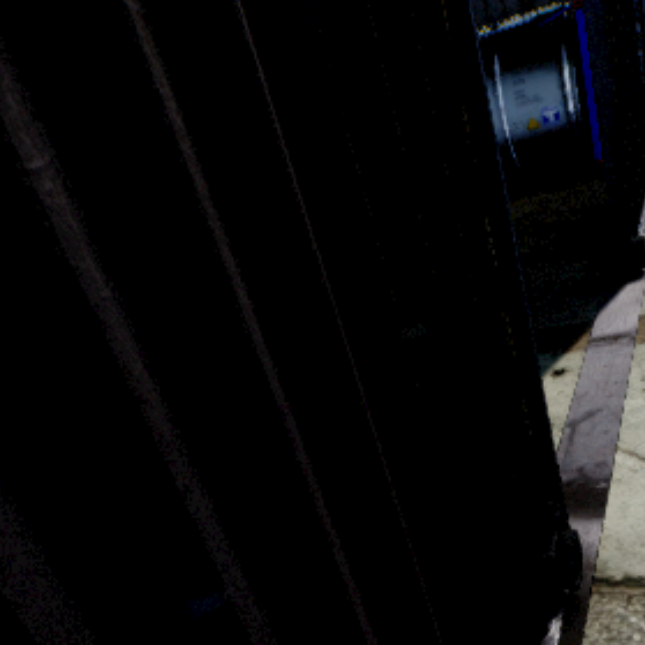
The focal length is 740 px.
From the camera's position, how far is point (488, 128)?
13.6ft

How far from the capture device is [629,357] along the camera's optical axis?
7.69 metres

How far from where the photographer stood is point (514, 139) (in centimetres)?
1639

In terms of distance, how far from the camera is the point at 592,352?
26.4 feet

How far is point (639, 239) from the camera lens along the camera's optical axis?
382 inches

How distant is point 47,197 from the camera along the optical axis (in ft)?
4.87

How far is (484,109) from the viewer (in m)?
4.12

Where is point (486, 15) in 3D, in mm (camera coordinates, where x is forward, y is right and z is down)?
(19057, 3932, -6981)

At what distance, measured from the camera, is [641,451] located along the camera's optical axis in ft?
20.2

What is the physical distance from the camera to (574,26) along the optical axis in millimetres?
15117
